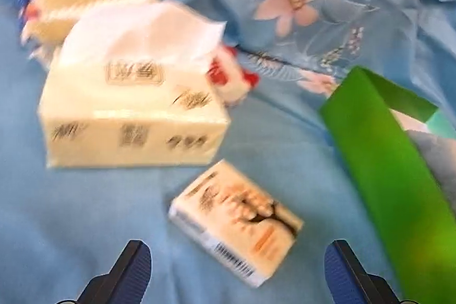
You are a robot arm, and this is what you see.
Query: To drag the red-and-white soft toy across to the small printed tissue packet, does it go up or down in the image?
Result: down
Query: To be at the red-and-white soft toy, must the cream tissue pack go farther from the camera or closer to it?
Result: farther
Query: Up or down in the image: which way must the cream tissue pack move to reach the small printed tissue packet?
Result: down
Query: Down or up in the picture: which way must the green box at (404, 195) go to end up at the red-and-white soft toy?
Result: up
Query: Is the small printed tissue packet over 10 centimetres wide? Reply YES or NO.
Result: NO
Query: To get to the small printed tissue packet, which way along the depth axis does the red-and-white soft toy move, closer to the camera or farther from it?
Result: closer
